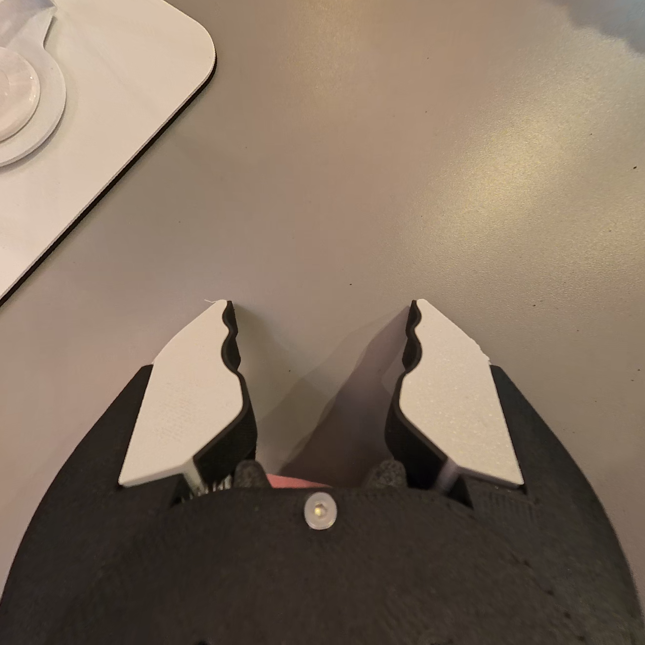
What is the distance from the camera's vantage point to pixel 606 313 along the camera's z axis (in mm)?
141

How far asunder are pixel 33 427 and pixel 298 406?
0.426 feet

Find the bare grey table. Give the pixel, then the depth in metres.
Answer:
[384, 157], 0.156 metres

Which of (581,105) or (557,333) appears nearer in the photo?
(557,333)

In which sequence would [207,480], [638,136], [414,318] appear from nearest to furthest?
[207,480] < [414,318] < [638,136]

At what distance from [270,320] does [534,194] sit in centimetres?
16.3

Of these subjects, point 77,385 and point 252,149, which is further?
point 252,149

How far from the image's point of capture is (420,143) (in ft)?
0.515

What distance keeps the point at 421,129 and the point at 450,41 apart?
2.55 inches

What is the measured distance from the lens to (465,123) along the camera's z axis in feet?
0.521

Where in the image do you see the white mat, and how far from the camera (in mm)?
[115, 90], 158 mm

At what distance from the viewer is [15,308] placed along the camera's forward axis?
5.57 inches

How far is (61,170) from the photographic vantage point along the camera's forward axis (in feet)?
0.491

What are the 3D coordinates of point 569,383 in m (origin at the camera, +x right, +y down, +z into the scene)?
(0.124, 0.031, 0.136)

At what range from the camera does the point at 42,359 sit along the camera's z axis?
0.137m

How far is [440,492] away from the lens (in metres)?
0.063

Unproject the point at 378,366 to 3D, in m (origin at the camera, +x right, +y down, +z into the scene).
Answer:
(0.028, 0.022, 0.138)

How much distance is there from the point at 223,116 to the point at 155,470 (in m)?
0.185

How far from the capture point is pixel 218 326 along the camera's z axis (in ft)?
0.340
